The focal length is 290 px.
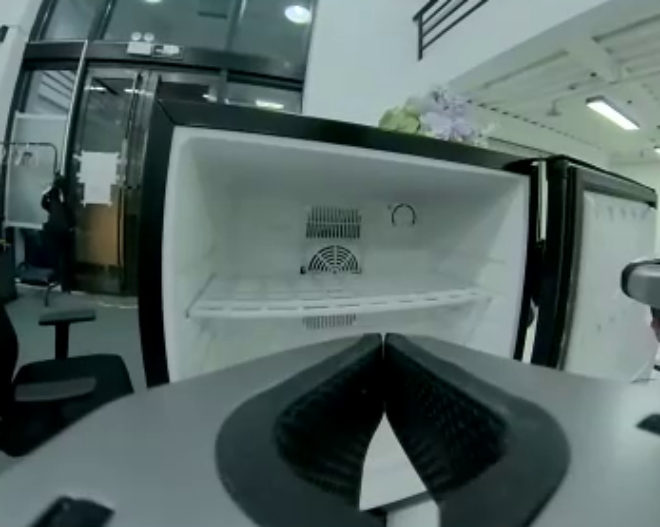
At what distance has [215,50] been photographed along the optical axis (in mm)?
2656

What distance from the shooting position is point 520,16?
1.302 m

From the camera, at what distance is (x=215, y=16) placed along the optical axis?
2541mm

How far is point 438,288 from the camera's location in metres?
0.408

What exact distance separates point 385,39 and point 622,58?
2.621 metres

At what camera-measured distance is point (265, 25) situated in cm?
267.7

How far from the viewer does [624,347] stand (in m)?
0.408

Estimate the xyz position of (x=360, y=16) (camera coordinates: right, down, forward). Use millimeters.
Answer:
(269, -2915, 2600)

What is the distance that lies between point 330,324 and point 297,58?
3.440 m

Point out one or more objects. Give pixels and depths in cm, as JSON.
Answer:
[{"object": "open fridge", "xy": [335, 255], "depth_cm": 46.4}]

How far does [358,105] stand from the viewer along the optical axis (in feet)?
9.412

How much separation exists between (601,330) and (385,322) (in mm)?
368

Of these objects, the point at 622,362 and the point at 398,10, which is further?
the point at 398,10

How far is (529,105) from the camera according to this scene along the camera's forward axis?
273.8 centimetres

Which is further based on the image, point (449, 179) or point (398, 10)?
point (398, 10)

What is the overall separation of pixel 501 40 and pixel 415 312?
232.5cm

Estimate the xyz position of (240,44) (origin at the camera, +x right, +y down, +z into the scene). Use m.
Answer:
(-1.143, -2.444, 2.690)

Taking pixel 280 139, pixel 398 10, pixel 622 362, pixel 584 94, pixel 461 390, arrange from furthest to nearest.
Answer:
pixel 398 10
pixel 584 94
pixel 622 362
pixel 280 139
pixel 461 390
